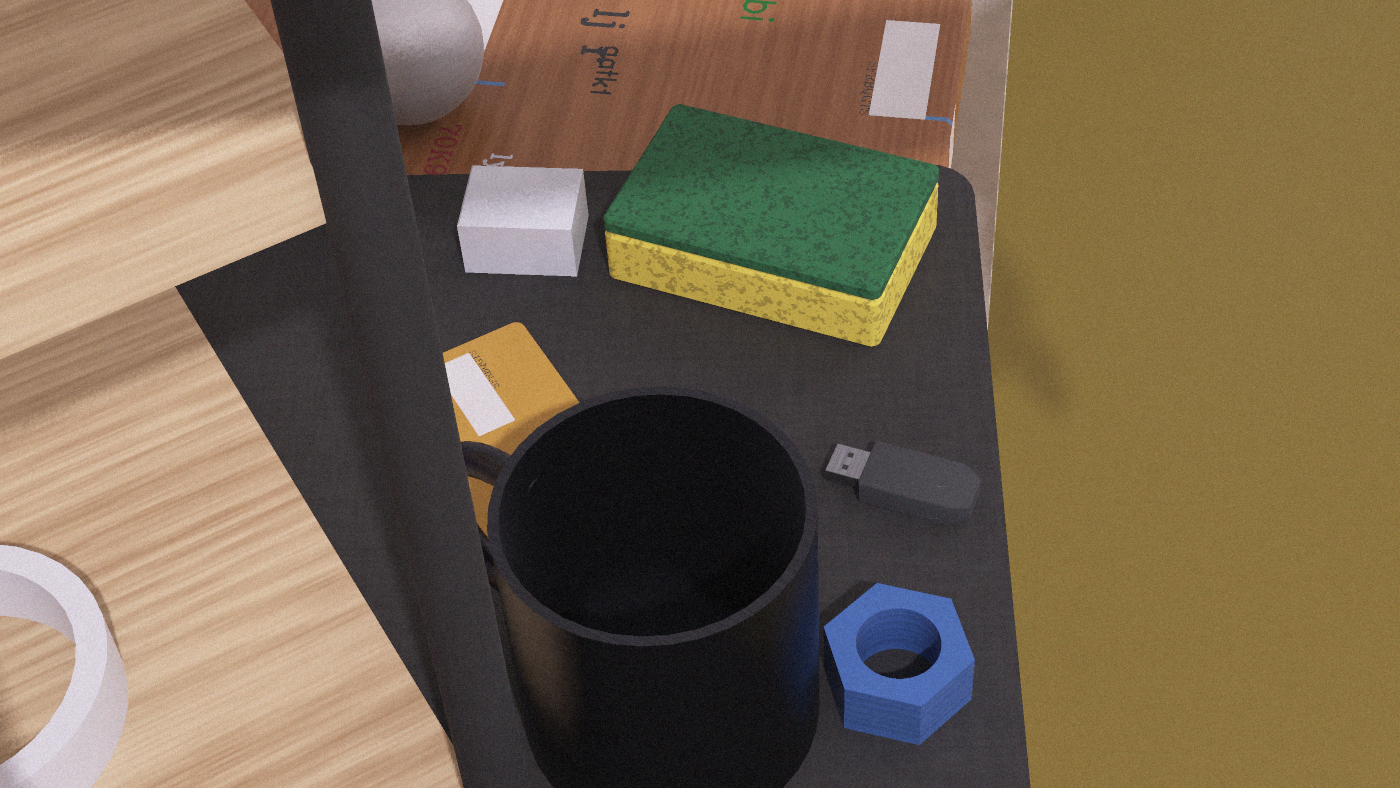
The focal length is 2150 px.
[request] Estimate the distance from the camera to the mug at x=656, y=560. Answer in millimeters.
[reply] 646
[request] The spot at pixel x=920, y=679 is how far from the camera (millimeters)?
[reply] 609
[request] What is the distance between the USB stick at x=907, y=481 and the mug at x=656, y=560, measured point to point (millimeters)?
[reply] 84
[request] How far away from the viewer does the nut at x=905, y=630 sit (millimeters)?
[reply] 633
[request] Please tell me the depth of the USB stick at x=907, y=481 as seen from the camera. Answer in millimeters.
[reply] 670
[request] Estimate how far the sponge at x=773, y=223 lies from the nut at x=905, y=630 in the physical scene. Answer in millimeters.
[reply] 159
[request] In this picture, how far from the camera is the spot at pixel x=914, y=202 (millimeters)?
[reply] 725
